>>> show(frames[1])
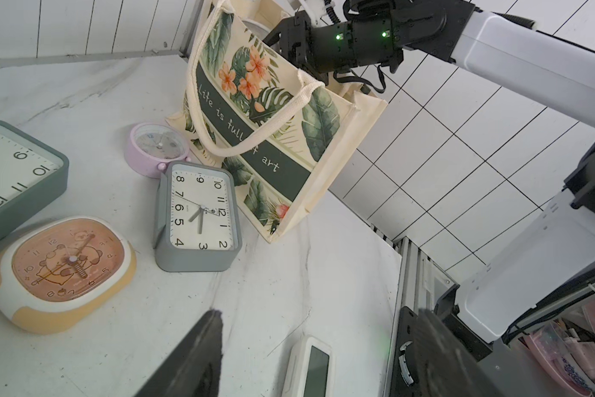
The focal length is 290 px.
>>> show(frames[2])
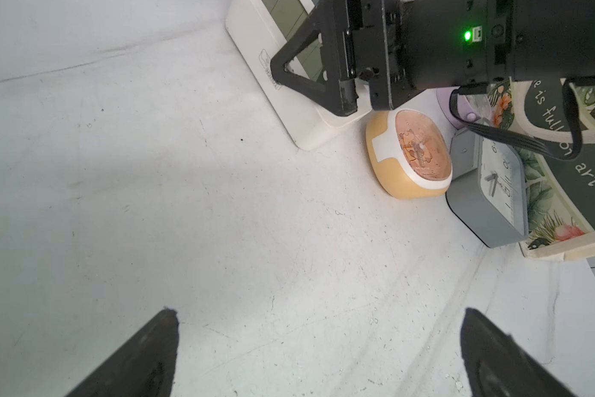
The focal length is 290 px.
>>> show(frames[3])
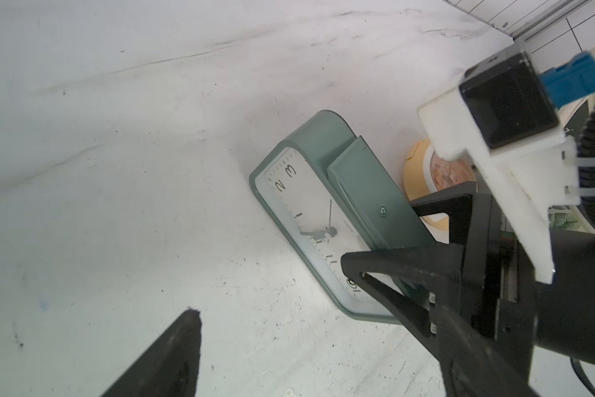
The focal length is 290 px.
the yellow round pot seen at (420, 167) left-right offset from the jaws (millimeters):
right by 120
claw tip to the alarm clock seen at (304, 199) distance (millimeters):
121
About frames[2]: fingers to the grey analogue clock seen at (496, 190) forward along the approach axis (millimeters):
230
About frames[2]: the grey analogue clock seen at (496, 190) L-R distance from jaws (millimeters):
right by 219
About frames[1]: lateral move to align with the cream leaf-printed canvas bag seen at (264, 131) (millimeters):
left by 62
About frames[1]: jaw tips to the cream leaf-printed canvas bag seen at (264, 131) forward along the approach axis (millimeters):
288
